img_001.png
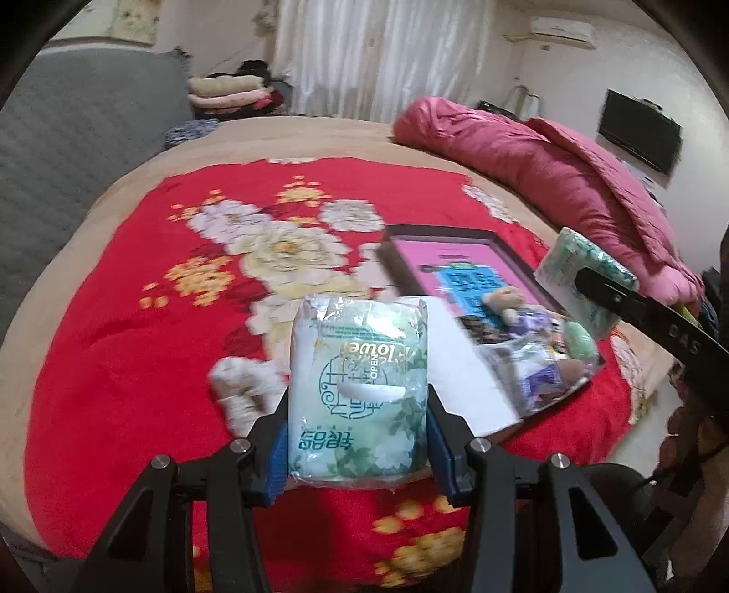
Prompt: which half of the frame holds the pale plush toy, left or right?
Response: left

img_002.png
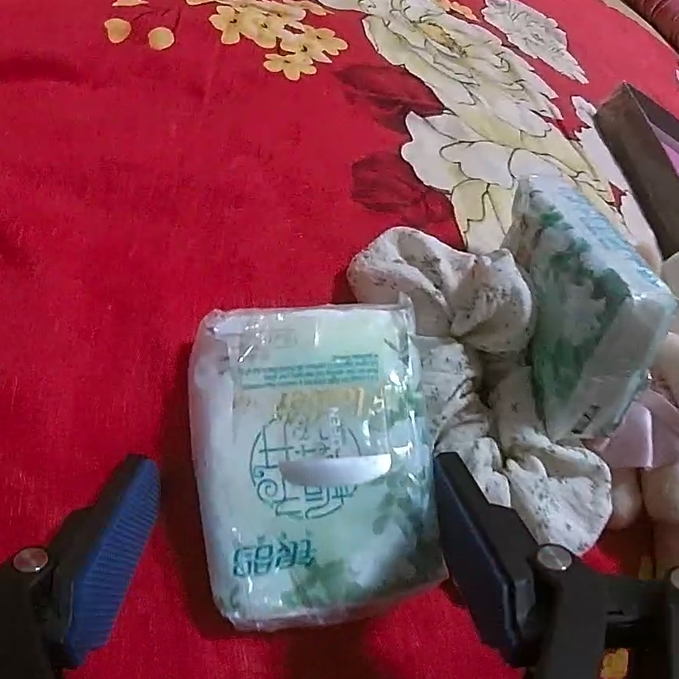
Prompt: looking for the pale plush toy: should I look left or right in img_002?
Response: right

